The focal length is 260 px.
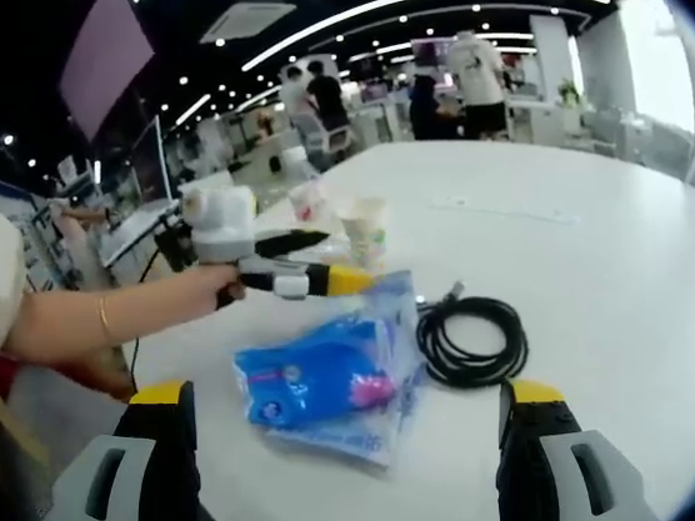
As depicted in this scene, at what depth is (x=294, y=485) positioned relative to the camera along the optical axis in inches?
6.07

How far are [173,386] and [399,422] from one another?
17.0 cm

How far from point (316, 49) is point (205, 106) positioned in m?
2.357

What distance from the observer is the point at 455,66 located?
6.081 ft

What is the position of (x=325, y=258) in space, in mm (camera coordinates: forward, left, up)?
(427, 35, 4)

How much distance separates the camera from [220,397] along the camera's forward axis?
24.4cm

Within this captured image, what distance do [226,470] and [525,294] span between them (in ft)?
1.200

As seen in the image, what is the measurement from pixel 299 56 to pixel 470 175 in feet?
16.564

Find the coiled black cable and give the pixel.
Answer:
(473,337)

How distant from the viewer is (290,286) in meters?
0.233

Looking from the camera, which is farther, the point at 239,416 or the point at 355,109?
the point at 355,109

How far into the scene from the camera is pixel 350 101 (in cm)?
319.8

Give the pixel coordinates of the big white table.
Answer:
(639, 286)

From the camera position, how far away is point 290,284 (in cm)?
23.3

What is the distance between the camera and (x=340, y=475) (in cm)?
15.8

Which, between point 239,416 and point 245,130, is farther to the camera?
point 245,130

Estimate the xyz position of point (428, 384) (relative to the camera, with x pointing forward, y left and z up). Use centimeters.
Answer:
(21.0, -7.2, -11.0)

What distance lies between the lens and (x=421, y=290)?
311 mm

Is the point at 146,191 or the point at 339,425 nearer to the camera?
the point at 339,425

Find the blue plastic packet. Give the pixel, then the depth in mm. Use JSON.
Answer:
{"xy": [329, 386], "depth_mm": 201}
